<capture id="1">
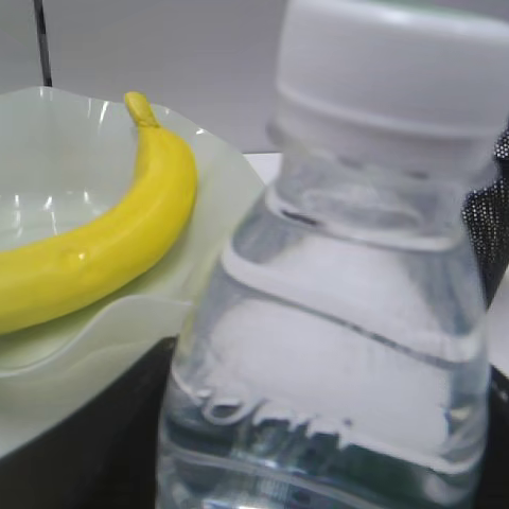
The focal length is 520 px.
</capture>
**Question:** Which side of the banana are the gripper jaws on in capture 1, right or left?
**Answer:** Right.

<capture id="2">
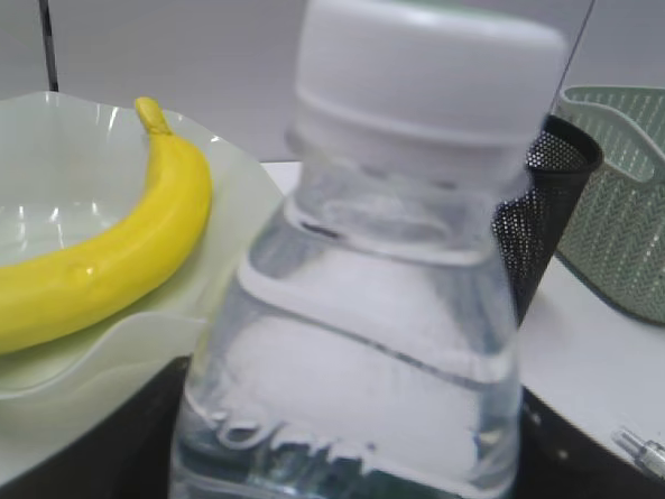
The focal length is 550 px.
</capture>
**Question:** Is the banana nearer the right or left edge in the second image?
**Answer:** Left.

